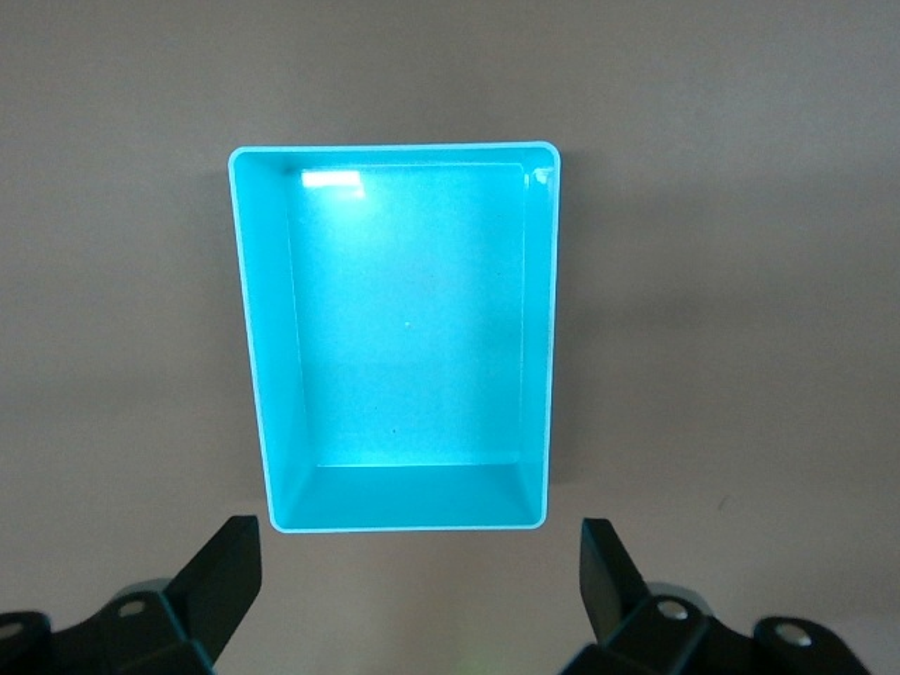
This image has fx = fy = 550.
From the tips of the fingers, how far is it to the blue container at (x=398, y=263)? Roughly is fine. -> 0.38 m
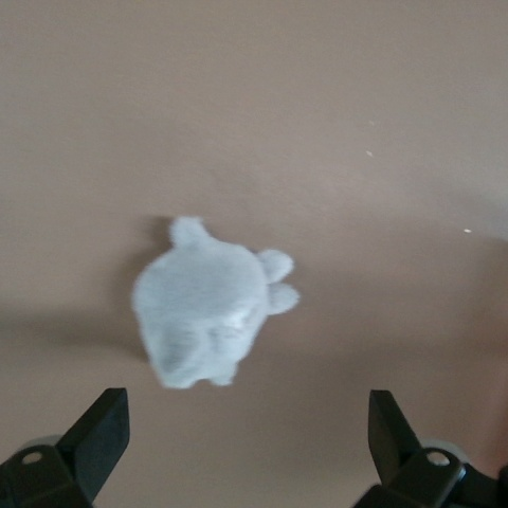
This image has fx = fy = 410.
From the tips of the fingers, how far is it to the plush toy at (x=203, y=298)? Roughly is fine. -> 0.08 m
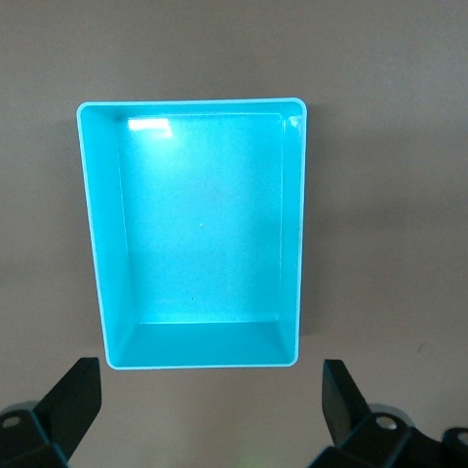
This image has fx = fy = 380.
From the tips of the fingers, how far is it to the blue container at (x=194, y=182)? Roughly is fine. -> 0.38 m
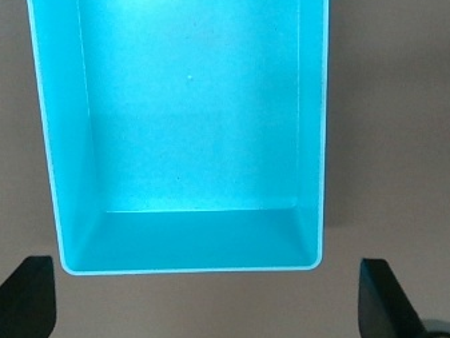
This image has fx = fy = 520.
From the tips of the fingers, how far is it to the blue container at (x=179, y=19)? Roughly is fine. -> 0.38 m
